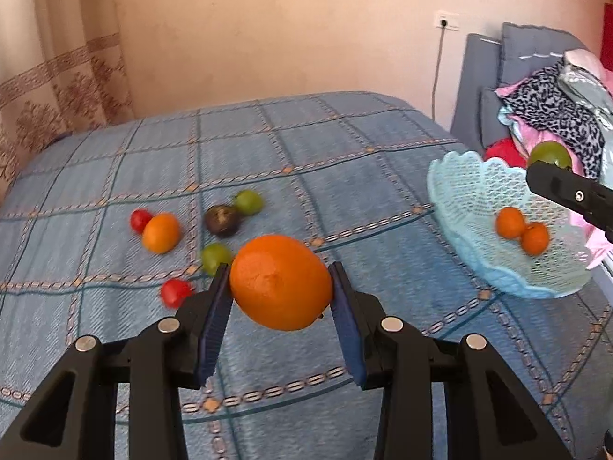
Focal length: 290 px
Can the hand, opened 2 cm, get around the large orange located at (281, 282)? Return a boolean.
false

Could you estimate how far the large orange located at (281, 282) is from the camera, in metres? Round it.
0.10 m or so.

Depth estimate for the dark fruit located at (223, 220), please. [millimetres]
Approximately 281 mm.

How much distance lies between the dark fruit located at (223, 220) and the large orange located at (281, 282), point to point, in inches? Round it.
Close to 8 in.

